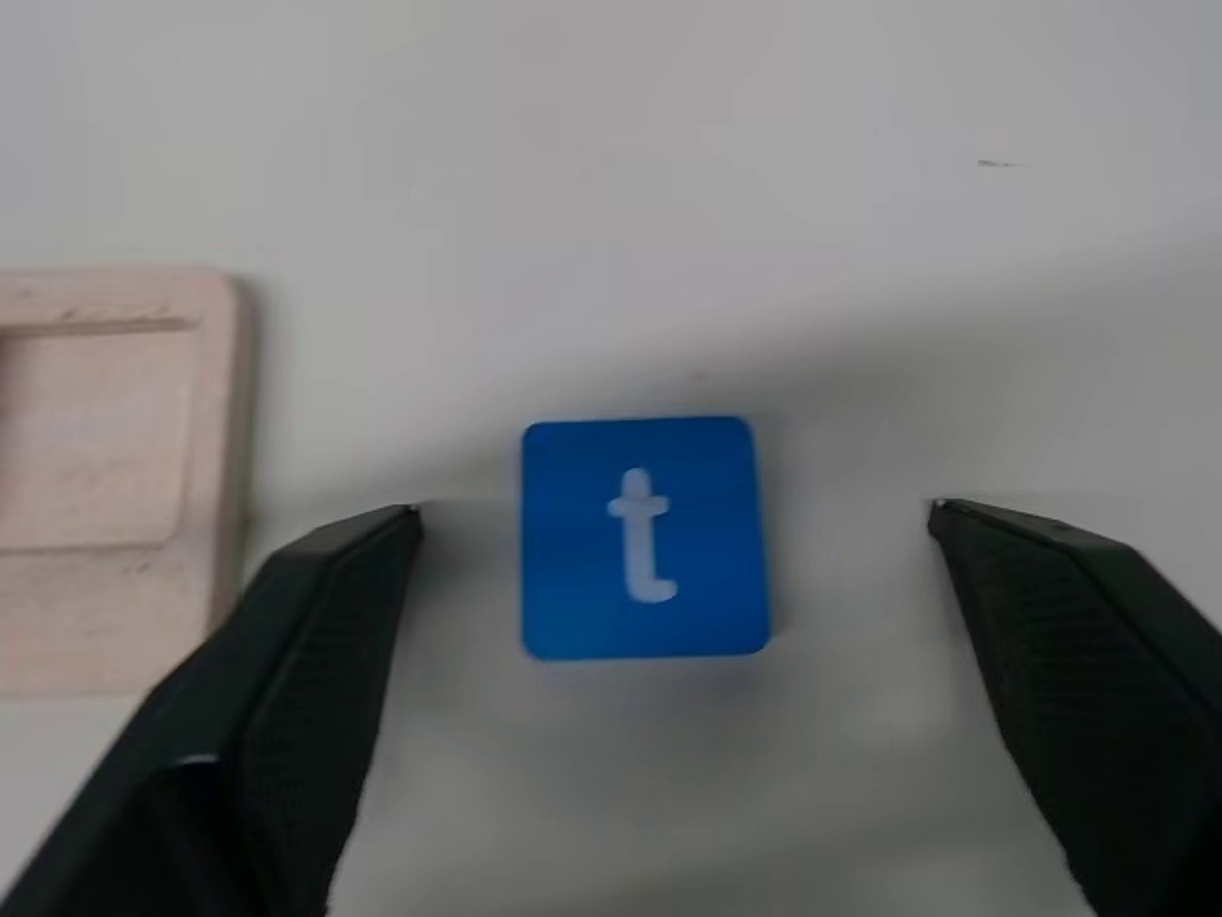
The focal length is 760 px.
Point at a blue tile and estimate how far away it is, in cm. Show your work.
Location: (642, 539)
Opposite edges: (522, 542), (761, 534)
Size in pixels = sqrt((761 - 522)^2 + (542 - 534)^2) = 239 px
Actual size: about 3.0 cm
Depth = focal length * actual size / size in pixels = 760 * 3.0 / 239 = 9.5 cm
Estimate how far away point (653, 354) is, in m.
0.111
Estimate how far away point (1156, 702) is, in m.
0.062
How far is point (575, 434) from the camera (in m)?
0.098
